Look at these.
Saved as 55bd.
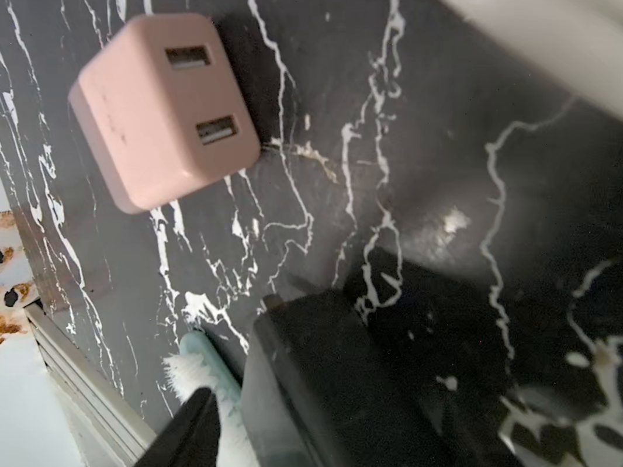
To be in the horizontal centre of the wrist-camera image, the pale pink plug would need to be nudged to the right.
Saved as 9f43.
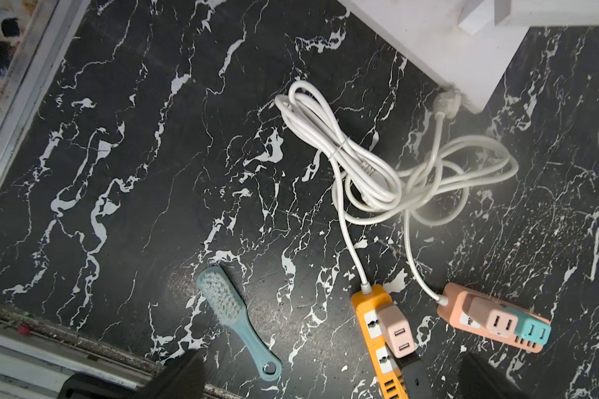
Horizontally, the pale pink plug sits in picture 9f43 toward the right.
